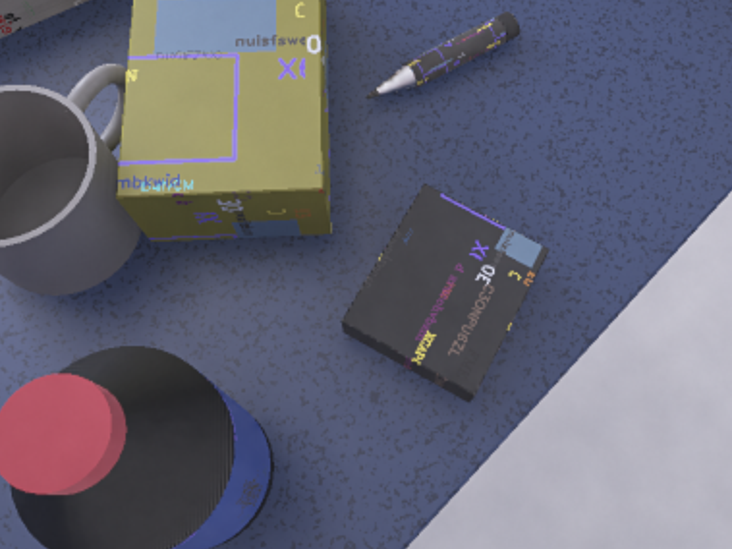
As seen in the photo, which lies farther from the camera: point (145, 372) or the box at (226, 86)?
The box at (226, 86) is more distant.
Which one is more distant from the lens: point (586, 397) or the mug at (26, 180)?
That would be point (586, 397).
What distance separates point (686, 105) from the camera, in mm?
Close to 451 millimetres.
